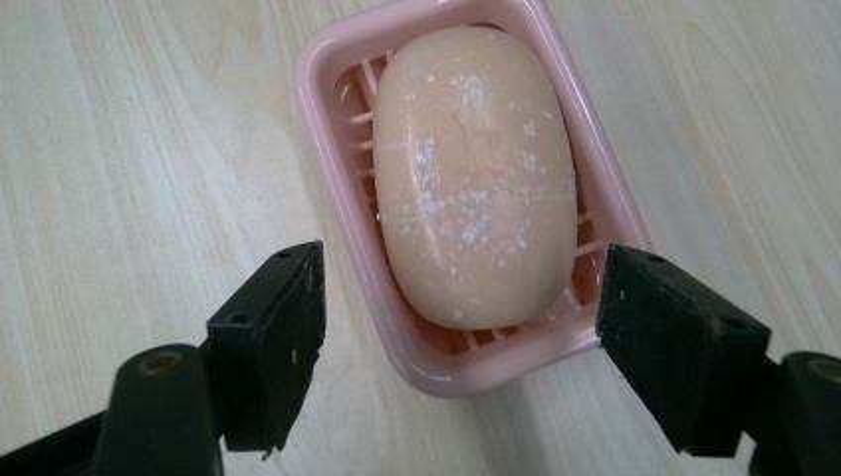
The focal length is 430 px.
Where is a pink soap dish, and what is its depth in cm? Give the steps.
Position in the image: (453, 361)
Opposite edges: (344, 232), (602, 129)
Size in the image = √((602 − 344)² + (232 − 129)²) = 278 px
True size ≈ 8.5 cm
Depth = focal length × true size / size in the image = 430 × 8.5 / 278 = 13.1 cm
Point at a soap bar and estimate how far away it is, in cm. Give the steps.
Position in the image: (475, 173)
Opposite edges: (458, 29), (491, 327)
Size in the image = √((491 − 458)² + (327 − 29)²) = 300 px
True size ≈ 8.7 cm
Depth = focal length × true size / size in the image = 430 × 8.7 / 300 = 12.5 cm
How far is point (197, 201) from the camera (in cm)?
16.4
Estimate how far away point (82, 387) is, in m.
0.156
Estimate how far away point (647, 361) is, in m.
0.076
